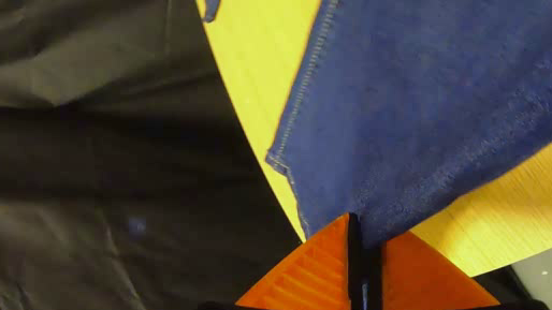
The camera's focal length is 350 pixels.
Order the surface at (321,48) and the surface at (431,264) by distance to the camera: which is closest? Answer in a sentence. That's the surface at (431,264).
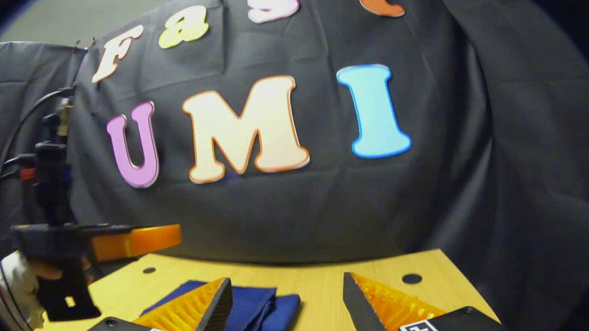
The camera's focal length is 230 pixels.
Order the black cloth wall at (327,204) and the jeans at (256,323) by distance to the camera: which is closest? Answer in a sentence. That's the jeans.
